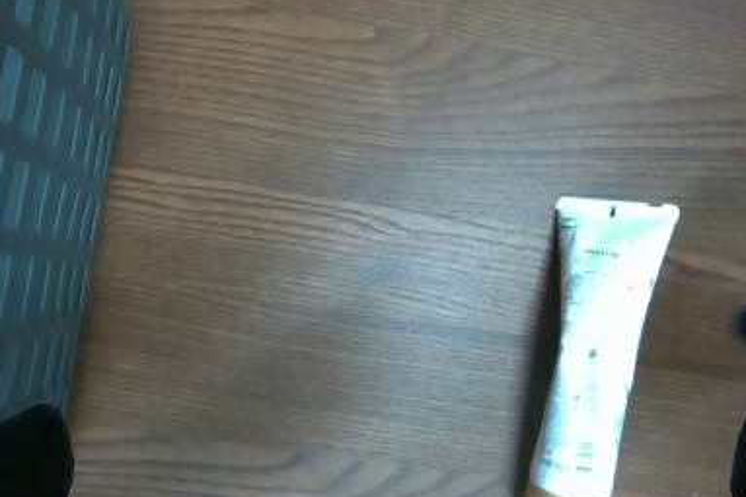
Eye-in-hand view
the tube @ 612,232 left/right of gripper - right
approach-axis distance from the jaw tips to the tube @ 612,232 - 28.5 cm
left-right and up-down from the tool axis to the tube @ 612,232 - 13.9 cm to the right and 11.2 cm down
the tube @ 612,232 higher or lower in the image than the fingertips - higher
